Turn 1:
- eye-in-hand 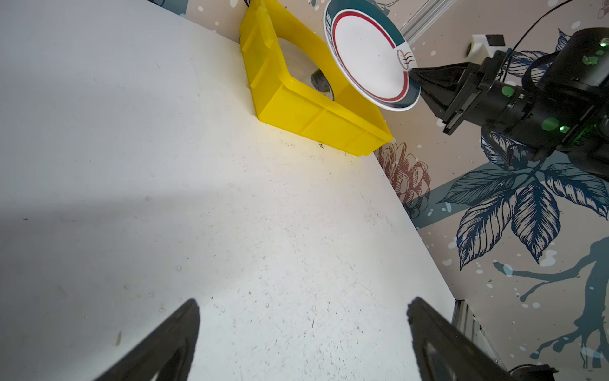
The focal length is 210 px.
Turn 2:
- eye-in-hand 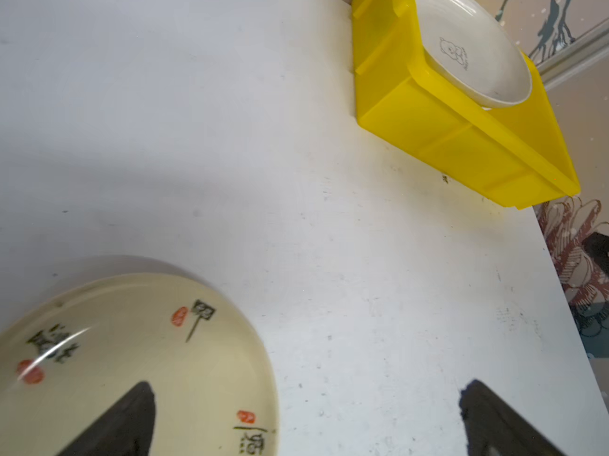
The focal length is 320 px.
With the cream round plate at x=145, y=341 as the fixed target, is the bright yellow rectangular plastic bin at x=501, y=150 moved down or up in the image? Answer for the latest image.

down

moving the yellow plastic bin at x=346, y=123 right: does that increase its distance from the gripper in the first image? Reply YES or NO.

YES

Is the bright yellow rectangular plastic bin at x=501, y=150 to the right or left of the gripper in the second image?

right

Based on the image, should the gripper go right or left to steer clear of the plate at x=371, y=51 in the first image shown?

left

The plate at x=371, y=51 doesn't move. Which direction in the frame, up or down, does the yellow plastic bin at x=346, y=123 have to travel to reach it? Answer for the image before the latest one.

up

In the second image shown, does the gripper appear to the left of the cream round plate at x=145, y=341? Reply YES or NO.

NO

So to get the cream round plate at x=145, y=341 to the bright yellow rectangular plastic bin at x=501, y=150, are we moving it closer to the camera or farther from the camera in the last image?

farther

